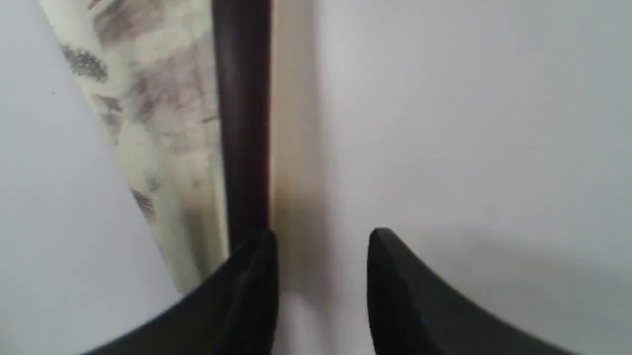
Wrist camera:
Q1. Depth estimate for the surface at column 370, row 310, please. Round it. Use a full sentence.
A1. Measured from the camera, the surface at column 370, row 310 is 11 cm away.

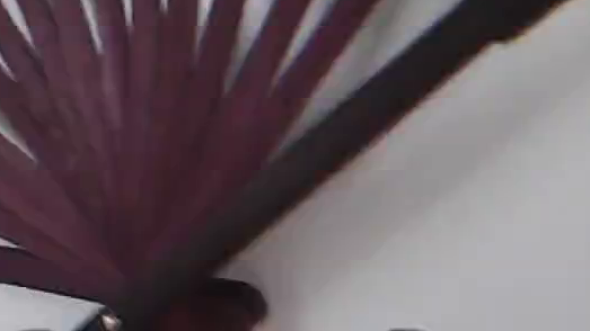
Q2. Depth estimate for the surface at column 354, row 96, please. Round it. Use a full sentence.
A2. Measured from the camera, the surface at column 354, row 96 is 19 cm away.

